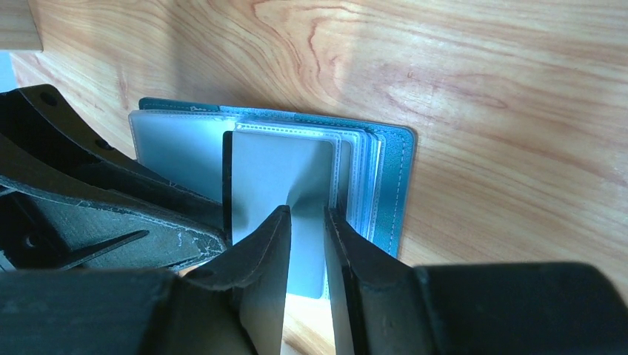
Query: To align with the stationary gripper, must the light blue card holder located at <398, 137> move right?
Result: No.
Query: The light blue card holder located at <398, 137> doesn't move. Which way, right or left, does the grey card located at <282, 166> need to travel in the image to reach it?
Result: Right.
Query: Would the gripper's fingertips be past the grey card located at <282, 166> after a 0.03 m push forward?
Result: Yes.
